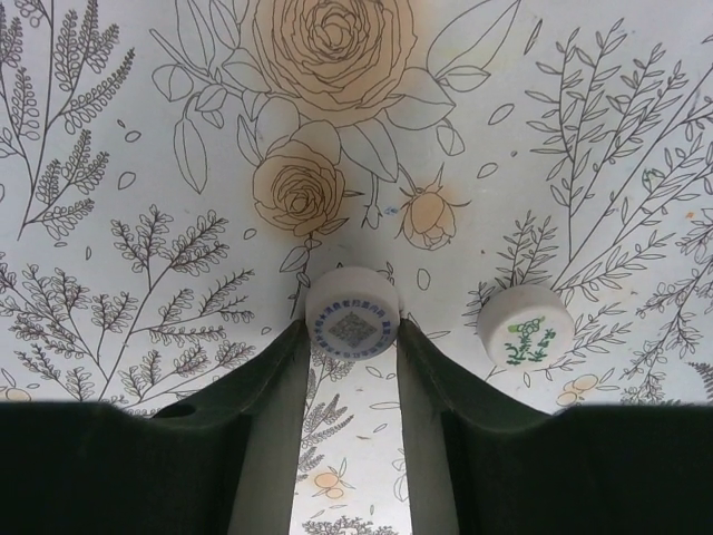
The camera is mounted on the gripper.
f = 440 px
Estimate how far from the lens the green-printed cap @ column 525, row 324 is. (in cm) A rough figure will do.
14
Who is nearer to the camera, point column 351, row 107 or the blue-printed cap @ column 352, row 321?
point column 351, row 107
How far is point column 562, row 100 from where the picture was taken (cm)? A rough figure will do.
11
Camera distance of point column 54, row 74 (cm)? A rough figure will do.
11
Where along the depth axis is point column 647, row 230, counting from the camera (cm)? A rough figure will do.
14
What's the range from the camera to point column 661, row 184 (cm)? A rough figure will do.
13
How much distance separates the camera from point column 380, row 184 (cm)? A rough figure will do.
12
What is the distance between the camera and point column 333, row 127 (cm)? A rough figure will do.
12
